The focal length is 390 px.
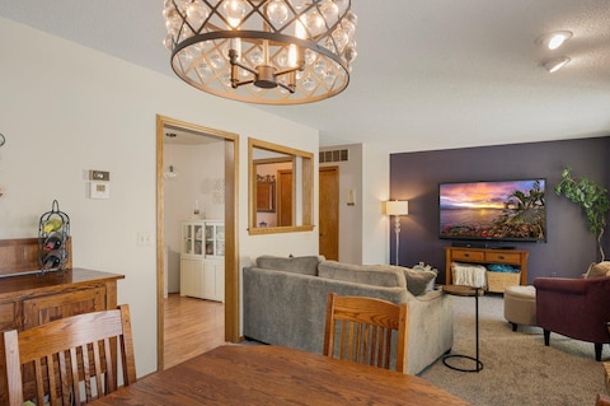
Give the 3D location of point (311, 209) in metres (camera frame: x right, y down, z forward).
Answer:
(0.11, 0.09, 5.06)

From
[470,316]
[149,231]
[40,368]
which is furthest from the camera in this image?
[470,316]

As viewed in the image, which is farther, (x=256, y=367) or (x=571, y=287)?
(x=571, y=287)

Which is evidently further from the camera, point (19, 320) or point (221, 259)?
point (221, 259)

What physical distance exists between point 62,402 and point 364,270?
2177 mm

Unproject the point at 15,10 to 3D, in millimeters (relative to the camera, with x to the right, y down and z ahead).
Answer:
(-1610, -1074, 2403)

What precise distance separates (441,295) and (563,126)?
3202mm

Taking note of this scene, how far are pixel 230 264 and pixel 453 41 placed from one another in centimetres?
277

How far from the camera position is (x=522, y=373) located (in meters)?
2.96

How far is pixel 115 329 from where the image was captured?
148 centimetres

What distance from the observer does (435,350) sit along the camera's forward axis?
3.19 metres

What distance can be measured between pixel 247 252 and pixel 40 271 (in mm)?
1874

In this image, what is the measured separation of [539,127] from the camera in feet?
16.1

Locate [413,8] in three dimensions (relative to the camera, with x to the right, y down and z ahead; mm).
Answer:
(599, -1058, 2140)

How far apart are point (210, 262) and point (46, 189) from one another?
10.5 ft

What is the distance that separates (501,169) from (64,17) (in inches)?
230

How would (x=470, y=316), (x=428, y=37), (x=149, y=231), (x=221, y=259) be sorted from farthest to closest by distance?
(x=221, y=259) → (x=470, y=316) → (x=149, y=231) → (x=428, y=37)

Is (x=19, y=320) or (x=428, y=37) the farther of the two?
(x=428, y=37)

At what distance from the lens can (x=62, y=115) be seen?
2.72m

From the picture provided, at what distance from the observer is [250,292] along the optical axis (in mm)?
3865

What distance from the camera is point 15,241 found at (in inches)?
96.8

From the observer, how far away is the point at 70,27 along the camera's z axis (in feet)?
8.44

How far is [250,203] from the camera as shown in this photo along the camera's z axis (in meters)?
4.22
